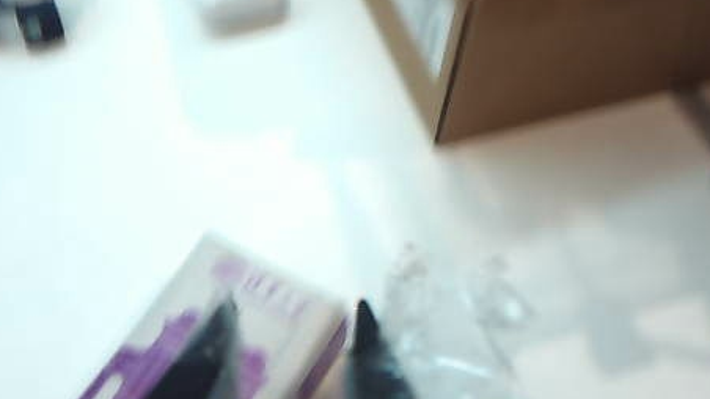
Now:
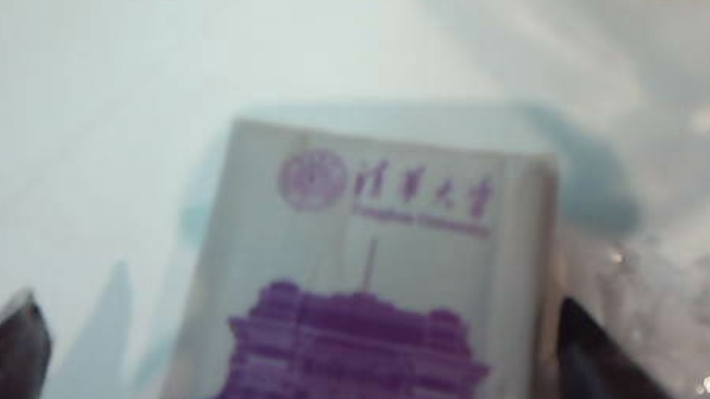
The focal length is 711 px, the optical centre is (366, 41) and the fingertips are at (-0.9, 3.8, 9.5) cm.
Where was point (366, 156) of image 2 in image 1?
[256, 270]
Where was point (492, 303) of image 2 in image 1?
[284, 353]
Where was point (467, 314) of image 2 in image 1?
[271, 352]
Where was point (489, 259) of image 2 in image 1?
[291, 335]
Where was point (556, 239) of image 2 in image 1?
[333, 348]
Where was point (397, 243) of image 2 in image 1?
[251, 314]
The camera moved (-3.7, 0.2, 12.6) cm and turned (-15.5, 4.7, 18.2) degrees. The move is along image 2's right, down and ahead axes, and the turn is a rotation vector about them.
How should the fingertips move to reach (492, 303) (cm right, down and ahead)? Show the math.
Same point in image 1: (284, 353)
Lens distortion: small
With the camera's turn undone = (284, 353) rotated by (15.5, -4.7, -18.2) degrees = (300, 165)
Parallax in x = 300 - 492 = -192 px
Pixels from centre = 300 - 366 = -66 px
Depth = (focal length · move right - pixels from centre · move ahead) / parallax = (711 · (-3.7) - (-66) · 12.6) / (-192) = (-2630.7 - (-831.6)) / (-192) = -1799.1 / (-192) = 9.4 cm
Right of the camera = (x - centre x) · depth / focal length = (492 - 366) · 9.4 / 711 = 1.7 cm
Down from the camera = (y - centre y) · depth / focal length = (303 - 41) · 9.4 / 711 = 3.5 cm
Offset = (right, down, depth) - fingertips = (1.7, 3.5, 9.4) - (-0.9, 3.8, 9.5) = (2.6, -0.3, -0.1) cm
Would closing now pinch that exact spot? maybe
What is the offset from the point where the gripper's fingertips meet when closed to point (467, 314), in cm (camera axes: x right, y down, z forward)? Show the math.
Same point in image 1: (271, 352)
Lens distortion: small
With the camera's turn undone = (271, 352) rotated by (15.5, -4.7, -18.2) degrees = (288, 168)
Parallax in x = 288 - 467 = -179 px
Pixels from centre = 288 - 366 = -78 px
Depth = (focal length · move right - pixels from centre · move ahead) / parallax = (711 · (-3.7) - (-78) · 12.6) / (-179) = (-2630.7 - (-982.8)) / (-179) = -1647.9 / (-179) = 9.2 cm
Right of the camera = (x - centre x) · depth / focal length = (467 - 366) · 9.2 / 711 = 1.3 cm
Down from the camera = (y - centre y) · depth / focal length = (314 - 41) · 9.2 / 711 = 3.5 cm
Offset = (right, down, depth) - fingertips = (1.3, 3.5, 9.2) - (-0.9, 3.8, 9.5) = (2.2, -0.3, -0.3) cm
Would closing now pinch that exact spot? maybe
